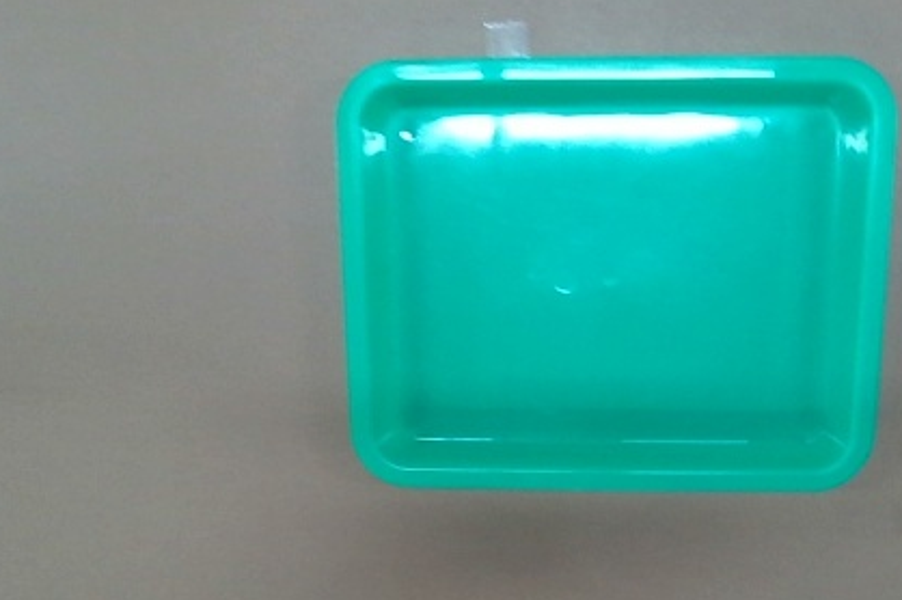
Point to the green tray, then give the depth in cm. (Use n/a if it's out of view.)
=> (611, 469), 54 centimetres
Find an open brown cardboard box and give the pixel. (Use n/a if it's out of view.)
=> n/a
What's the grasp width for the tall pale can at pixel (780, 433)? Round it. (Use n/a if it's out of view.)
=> n/a
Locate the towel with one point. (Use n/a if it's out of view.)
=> n/a
